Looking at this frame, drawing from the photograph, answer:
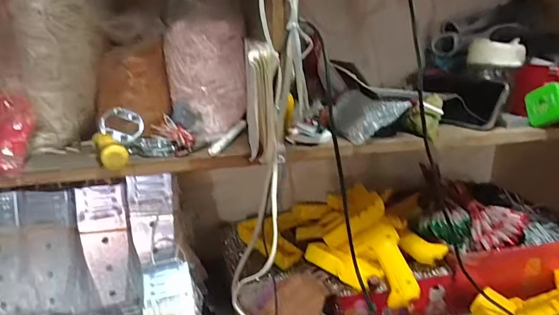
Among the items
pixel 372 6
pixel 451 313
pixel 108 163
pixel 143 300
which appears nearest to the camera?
pixel 108 163

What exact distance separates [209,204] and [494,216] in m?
0.50

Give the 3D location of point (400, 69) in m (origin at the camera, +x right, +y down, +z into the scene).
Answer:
(0.230, -0.167, 0.707)

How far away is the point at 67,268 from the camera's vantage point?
0.48 meters

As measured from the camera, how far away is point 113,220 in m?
0.49

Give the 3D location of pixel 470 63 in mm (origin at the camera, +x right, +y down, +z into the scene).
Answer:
(321, -157, 623)

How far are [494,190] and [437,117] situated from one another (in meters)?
0.38

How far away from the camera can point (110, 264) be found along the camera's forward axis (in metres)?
0.49

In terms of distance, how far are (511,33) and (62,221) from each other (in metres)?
0.82

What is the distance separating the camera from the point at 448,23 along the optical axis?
71.3 centimetres

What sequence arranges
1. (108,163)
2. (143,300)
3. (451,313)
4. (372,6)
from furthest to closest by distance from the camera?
(372,6) > (451,313) > (143,300) > (108,163)

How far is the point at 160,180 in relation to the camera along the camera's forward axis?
511mm

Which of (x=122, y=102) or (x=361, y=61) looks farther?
(x=361, y=61)

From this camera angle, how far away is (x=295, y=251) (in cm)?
64.3

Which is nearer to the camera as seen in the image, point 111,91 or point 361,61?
point 111,91

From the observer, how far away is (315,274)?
0.58 meters

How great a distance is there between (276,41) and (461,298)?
0.48 meters

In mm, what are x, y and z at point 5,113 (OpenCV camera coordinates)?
(-313, -50, 423)

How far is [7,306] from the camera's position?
0.47 metres

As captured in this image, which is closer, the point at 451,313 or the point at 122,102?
the point at 122,102

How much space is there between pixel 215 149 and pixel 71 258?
236 mm

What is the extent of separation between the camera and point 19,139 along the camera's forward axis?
1.354ft

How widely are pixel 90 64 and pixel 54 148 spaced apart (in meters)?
0.12
